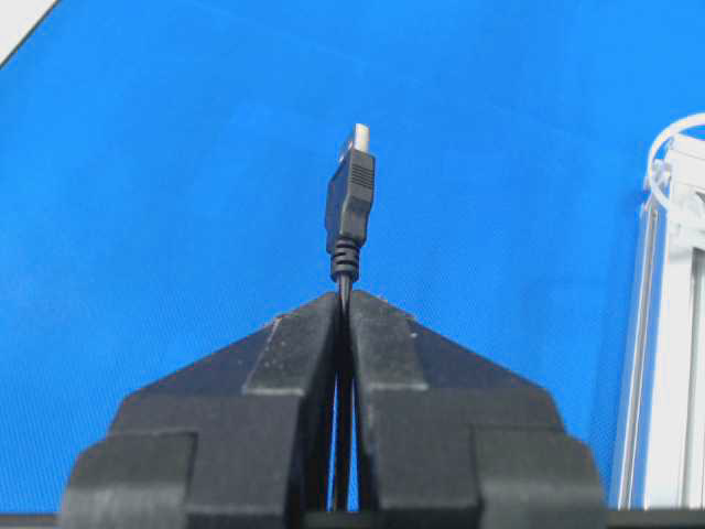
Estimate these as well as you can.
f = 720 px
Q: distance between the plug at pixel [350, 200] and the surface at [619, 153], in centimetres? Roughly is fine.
I get 22 centimetres.

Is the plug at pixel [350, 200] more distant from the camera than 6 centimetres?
yes

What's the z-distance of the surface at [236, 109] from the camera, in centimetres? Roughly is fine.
32 centimetres or so.

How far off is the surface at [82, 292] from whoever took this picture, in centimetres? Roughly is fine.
About 27 centimetres.

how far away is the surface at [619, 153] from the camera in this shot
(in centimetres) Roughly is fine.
Maybe 33 centimetres.

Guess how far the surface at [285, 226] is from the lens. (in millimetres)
It's 292 millimetres away.

